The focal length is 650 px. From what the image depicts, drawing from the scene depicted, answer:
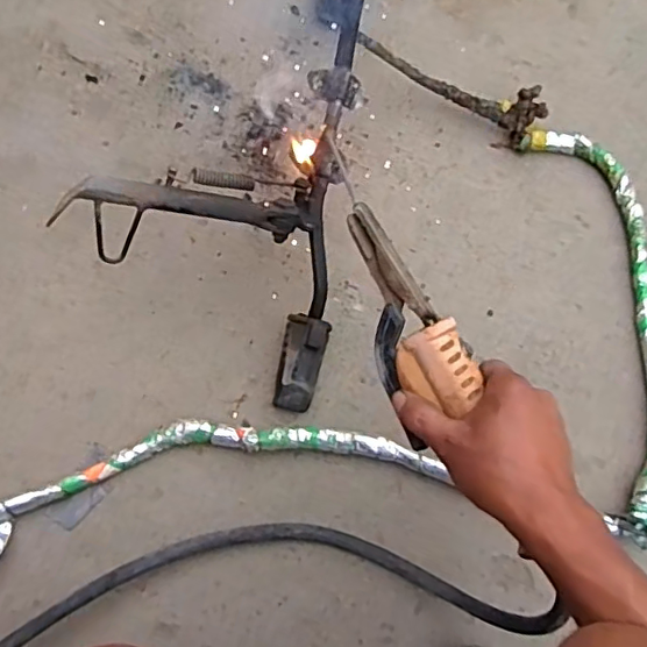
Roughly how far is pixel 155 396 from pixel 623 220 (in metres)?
0.531

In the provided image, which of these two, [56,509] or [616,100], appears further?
[616,100]

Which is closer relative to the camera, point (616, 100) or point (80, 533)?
point (80, 533)

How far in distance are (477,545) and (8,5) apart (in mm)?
793

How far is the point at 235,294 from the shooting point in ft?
2.242

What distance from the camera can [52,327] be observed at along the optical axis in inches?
26.14

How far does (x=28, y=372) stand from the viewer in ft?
2.135

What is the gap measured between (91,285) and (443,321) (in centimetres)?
38.7

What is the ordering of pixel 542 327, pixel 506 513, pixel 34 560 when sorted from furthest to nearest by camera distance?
pixel 542 327
pixel 34 560
pixel 506 513

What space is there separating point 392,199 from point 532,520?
1.353 feet

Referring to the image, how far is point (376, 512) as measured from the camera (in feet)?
2.075

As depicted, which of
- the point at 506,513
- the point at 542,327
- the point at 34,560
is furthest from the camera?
the point at 542,327

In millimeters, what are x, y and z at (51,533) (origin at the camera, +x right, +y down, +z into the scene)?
(-254, 196, 611)

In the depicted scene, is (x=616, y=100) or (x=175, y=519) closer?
(x=175, y=519)

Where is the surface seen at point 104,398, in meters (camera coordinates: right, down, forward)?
(-0.218, 0.075, 0.648)

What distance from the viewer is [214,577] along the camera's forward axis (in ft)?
2.000

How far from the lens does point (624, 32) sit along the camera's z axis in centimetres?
77.8

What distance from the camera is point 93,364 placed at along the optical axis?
65.6cm

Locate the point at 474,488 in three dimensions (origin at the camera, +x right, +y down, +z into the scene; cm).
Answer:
(9.8, 10.7, 42.8)

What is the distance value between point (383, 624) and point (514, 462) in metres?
0.271

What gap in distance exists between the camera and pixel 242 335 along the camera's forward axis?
67.2 cm

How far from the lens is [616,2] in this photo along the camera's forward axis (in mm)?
788

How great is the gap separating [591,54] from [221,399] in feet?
1.934
